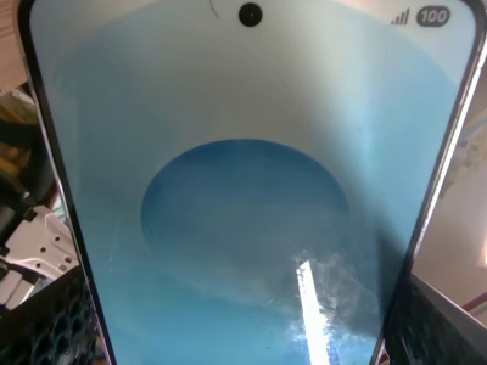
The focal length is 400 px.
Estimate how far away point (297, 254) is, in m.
0.088
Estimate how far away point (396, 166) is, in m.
0.075
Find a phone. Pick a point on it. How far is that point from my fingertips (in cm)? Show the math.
Where the fingertips would meet: at (239, 286), depth ~ 9.5 cm
Phone: at (251, 96), depth ~ 7.0 cm
Ahead = object depth - fingertip depth = 7.0 - 9.5 = -2.5 cm
Right of the fingertips ~ 0.2 cm
Down from the fingertips ~ -4.3 cm
Straight-line distance = sqrt(ahead**2 + right**2 + down**2) = sqrt((-2.5)**2 + 0.2**2 + (-4.3)**2) = 5.0 cm
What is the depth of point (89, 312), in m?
0.089
